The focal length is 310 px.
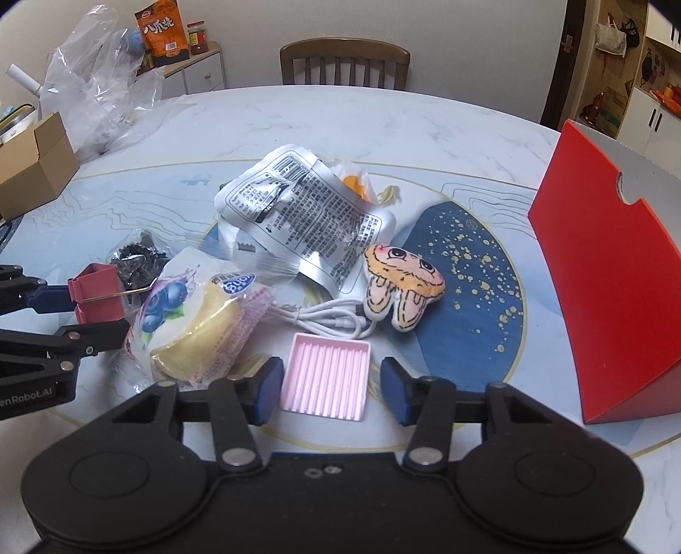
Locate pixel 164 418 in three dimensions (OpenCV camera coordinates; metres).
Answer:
(-0.043, 0.032, 0.068)

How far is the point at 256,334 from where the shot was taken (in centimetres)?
18.3

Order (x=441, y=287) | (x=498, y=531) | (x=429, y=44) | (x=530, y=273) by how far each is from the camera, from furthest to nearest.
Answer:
(x=429, y=44), (x=530, y=273), (x=441, y=287), (x=498, y=531)

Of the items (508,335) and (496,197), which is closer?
(508,335)

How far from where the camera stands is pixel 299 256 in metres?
0.193

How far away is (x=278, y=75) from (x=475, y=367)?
4.023 ft

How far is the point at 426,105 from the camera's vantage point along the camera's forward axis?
44.2 centimetres

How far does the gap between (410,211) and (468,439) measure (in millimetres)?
186

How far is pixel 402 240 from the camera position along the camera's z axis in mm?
235

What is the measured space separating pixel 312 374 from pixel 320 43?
1126 millimetres

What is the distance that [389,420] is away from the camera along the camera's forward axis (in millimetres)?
152

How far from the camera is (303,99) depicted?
446 mm

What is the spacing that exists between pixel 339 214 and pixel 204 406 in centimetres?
13.8

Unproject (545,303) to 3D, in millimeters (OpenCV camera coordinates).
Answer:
(157, 9, 199)

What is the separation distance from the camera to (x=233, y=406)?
0.258ft

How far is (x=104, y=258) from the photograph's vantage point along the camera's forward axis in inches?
8.86

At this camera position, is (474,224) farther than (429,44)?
No

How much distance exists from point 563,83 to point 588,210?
3109 mm

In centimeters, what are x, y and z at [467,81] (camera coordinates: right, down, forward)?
(50.1, -78.2, 91.6)

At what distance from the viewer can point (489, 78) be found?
2.899 ft

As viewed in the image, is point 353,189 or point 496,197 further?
point 496,197

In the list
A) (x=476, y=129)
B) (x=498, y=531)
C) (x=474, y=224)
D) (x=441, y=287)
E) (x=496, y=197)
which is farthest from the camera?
(x=476, y=129)

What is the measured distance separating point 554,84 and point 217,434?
10.812 feet
